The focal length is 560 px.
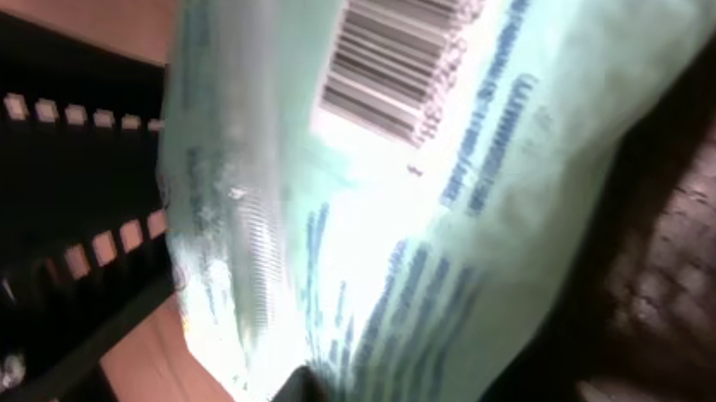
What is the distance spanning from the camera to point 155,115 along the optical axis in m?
0.106

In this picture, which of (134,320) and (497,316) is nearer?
(497,316)

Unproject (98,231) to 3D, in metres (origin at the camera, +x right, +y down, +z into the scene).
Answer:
(-0.042, 0.005, 0.092)

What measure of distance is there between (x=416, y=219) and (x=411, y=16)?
2.4 cm

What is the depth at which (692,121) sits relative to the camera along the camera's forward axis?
0.060 m

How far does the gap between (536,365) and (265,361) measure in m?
0.044

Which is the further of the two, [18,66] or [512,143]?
[18,66]

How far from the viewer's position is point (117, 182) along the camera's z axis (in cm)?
9.1

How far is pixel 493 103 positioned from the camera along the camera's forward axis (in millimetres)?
60

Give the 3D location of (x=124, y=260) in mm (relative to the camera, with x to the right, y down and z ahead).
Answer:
(-45, 11, 109)

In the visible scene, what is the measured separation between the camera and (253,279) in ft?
0.292

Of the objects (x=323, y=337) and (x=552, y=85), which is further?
(x=323, y=337)

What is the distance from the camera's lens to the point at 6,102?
9.4cm

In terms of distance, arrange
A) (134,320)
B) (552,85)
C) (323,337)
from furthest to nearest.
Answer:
(134,320) > (323,337) > (552,85)

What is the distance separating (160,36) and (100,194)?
0.095m

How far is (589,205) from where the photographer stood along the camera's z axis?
0.208 feet

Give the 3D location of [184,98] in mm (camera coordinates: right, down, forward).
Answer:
(-27, -16, 90)

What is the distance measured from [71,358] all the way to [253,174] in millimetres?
53

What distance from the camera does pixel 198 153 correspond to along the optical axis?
0.090 metres

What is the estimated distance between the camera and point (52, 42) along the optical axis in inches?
3.77

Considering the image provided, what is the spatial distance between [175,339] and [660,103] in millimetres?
219

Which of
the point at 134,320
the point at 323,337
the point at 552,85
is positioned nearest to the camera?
the point at 552,85
